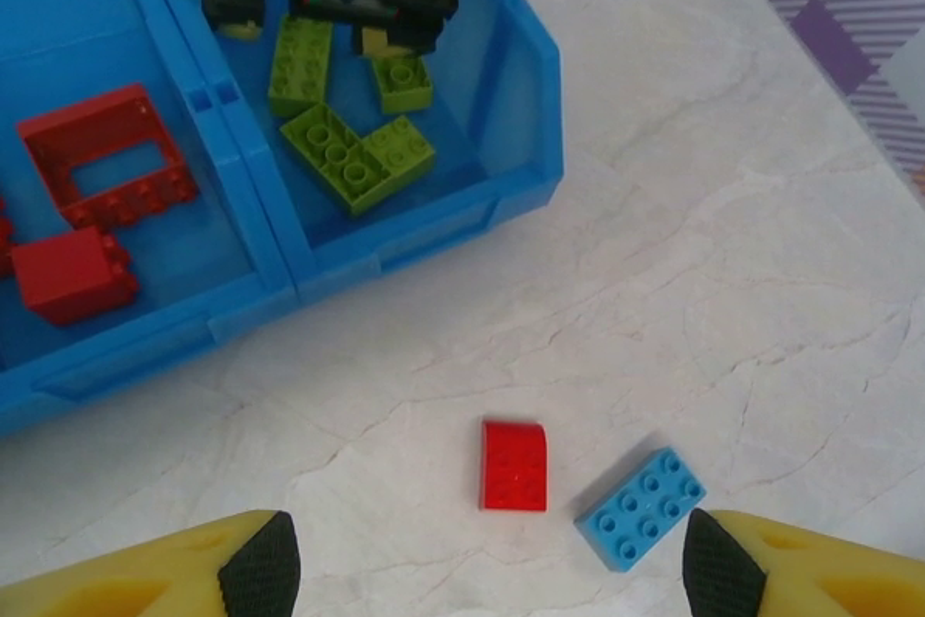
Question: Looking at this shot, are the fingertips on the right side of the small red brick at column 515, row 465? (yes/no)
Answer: No.

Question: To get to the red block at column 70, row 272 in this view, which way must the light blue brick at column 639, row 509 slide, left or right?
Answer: Left.

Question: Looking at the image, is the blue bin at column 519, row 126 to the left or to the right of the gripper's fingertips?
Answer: Right.

